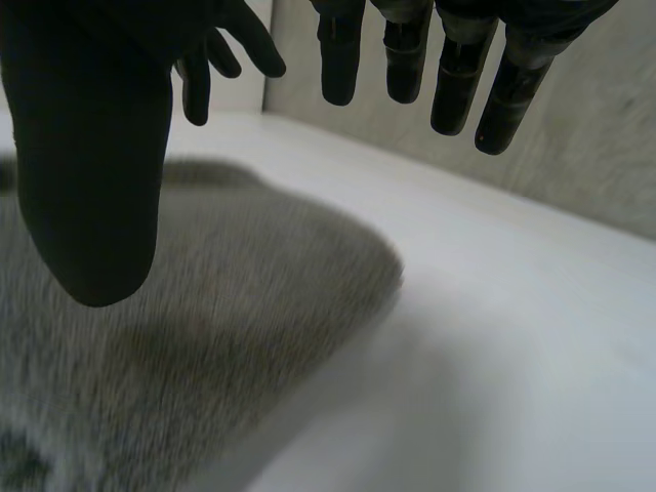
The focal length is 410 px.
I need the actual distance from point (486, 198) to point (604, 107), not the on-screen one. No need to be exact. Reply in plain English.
About 18 centimeters apart.
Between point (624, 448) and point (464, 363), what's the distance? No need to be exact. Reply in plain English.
About 8 centimeters, straight-line.
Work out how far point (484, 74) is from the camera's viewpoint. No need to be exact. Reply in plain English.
Maybe 60 centimeters.
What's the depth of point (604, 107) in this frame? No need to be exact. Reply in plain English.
About 51 centimeters from the camera.
